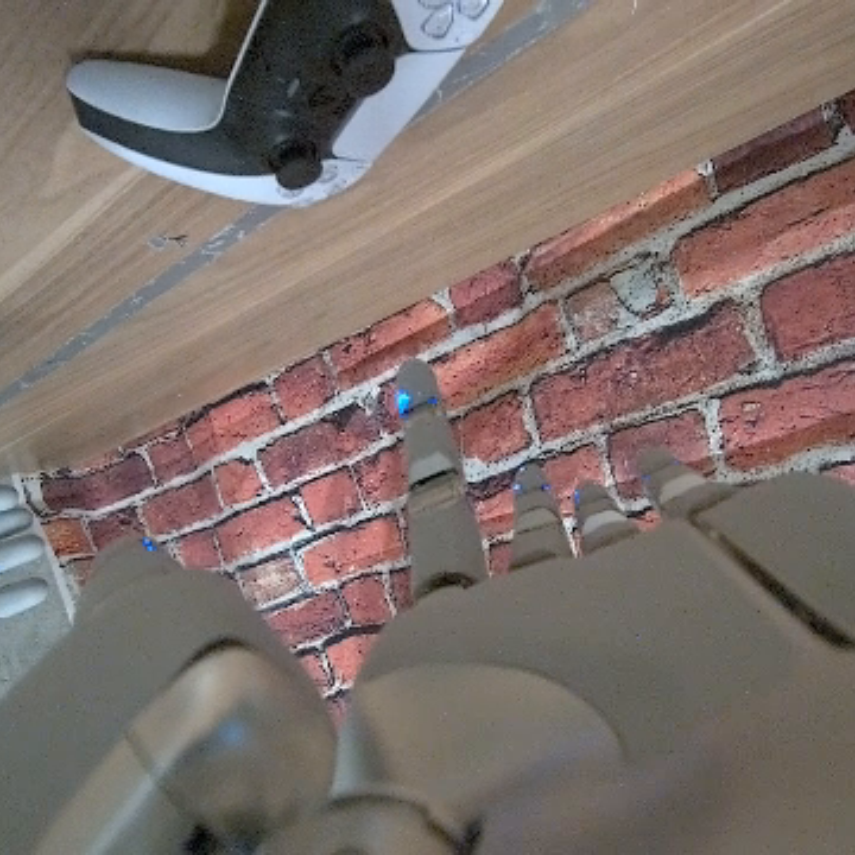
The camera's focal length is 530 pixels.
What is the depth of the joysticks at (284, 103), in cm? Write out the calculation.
Actual span ≈ 12.7 cm
Edges: (72, 103), (423, 103)
Apparent span = 423 - 72 = 351 px
Depth = focal length * actual span / apparent span = 530 * 12.7 / 351 = 19.2 cm
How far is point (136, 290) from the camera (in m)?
0.371
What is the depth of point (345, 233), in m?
0.386
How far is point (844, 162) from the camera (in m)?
0.406
